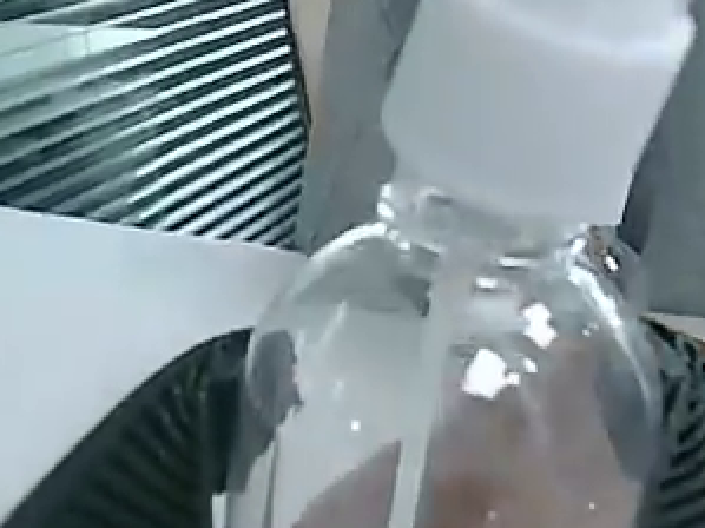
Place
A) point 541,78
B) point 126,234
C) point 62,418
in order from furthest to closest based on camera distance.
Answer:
point 126,234
point 62,418
point 541,78

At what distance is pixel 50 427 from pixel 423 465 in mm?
369

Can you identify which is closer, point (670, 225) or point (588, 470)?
point (588, 470)

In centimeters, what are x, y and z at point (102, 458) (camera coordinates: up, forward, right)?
(-1.7, 9.9, -2.2)

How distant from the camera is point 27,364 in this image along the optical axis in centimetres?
49.4

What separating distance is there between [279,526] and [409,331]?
0.077 ft

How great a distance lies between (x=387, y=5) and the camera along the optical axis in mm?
504

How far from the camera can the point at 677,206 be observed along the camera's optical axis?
444mm

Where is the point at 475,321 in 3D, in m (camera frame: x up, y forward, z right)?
(-0.005, 0.095, 0.011)

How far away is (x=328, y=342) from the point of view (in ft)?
0.337

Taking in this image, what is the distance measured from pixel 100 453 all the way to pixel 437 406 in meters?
0.030

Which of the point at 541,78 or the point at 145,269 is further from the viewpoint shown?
the point at 145,269

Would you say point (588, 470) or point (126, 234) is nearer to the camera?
point (588, 470)

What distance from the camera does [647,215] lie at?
0.457 meters

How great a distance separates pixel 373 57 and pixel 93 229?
0.218 m

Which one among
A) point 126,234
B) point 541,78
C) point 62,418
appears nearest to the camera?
point 541,78

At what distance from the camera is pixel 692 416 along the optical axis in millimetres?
103

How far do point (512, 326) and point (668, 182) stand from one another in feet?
1.208

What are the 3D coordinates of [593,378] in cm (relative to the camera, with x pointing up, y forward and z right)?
(-1.1, 9.7, 2.2)

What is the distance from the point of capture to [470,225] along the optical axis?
3.61 inches

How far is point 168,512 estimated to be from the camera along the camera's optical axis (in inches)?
3.78

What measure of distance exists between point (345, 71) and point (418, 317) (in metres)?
0.446

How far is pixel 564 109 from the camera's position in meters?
0.082
